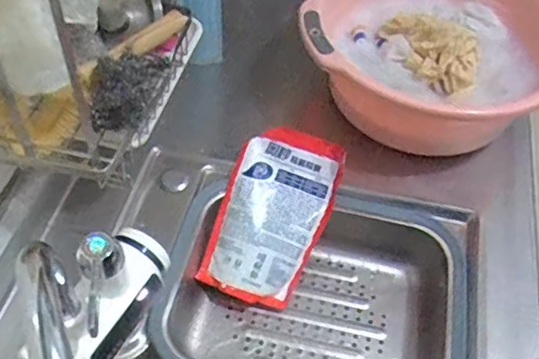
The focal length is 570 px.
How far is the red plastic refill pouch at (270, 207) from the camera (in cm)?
72.5
